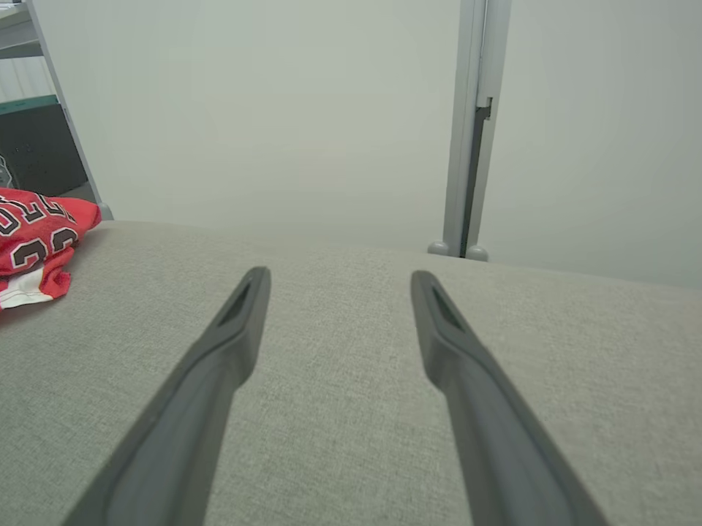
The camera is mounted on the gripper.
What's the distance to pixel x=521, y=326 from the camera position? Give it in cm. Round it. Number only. 29
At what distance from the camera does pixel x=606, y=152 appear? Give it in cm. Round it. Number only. 53
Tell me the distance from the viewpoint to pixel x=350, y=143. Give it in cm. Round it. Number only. 67
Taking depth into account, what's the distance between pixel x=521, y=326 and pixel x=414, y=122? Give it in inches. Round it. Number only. 17
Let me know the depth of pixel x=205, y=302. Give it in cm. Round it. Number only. 33
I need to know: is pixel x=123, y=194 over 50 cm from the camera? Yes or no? yes
